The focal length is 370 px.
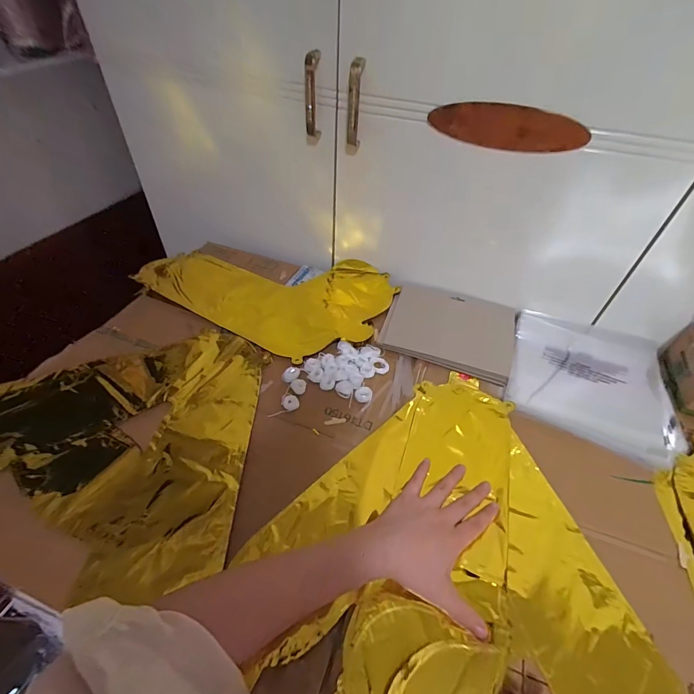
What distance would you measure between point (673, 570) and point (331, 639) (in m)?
0.348

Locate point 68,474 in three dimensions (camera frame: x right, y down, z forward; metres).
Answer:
(-0.306, 0.141, 0.406)

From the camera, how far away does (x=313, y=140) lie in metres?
0.572

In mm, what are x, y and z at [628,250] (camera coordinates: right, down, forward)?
(403, -138, 528)

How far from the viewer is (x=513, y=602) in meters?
0.346

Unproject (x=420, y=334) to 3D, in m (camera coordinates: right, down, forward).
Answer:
(0.139, -0.023, 0.700)

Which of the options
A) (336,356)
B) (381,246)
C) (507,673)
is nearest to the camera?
(507,673)

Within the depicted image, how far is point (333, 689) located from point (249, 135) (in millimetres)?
1113

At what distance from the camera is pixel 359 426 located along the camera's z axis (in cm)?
46.8

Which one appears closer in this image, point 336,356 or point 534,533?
point 534,533

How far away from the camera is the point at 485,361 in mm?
687

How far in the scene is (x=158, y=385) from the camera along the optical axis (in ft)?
1.571

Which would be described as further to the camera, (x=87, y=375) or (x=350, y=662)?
(x=87, y=375)

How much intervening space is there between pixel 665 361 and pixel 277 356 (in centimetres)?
59.4

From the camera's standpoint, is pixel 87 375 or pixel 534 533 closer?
pixel 534 533

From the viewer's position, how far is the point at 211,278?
66.7 cm

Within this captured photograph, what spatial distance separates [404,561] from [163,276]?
58.3 cm

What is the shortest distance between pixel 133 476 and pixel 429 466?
1.088 feet

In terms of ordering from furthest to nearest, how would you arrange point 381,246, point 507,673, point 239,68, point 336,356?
1. point 239,68
2. point 381,246
3. point 336,356
4. point 507,673

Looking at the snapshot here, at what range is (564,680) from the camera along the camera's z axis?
0.310 m

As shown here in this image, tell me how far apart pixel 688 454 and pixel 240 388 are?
568 millimetres

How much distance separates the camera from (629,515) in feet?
1.379

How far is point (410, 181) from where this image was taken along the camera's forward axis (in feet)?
2.012
